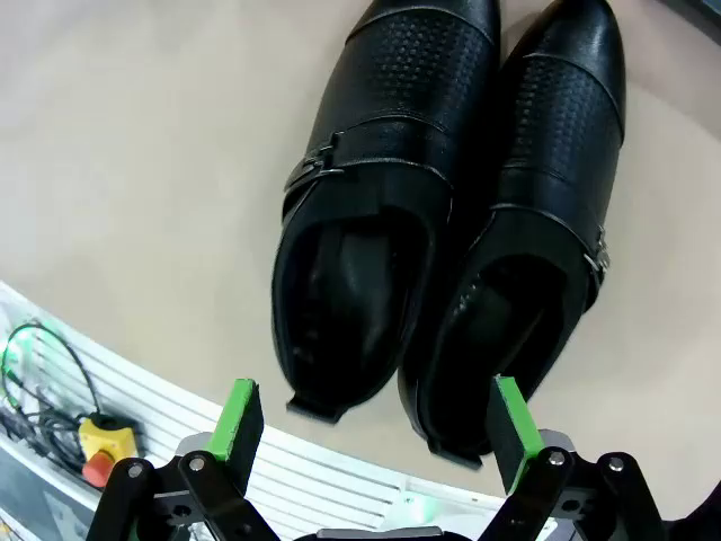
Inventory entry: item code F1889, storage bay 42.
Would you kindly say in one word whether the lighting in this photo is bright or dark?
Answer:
Bright
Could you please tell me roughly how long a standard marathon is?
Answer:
About 42.2 kilometres
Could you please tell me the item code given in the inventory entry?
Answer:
The item code is F1889.
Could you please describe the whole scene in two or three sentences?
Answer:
A pair of black shoes with woven-textured panels and buckled straps rests on a plain beige surface. Two black gripper fingers with green pads reach in from the bottom edge. At the lower left, there is a white slatted surface with dark cables and a yellow box bearing a red button.
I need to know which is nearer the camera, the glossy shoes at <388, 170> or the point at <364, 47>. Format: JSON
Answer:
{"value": "glossy shoes at <388, 170>"}
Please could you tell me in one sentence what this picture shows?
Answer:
The picture shows a pair of black buckled shoes on a beige surface, seen from above a robotic gripper with green-padded fingers.
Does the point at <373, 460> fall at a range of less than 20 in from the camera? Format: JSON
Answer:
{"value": true}
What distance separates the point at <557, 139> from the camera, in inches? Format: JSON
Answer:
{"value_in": 6.0}
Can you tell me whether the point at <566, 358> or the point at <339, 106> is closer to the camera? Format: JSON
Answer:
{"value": "point at <339, 106>"}
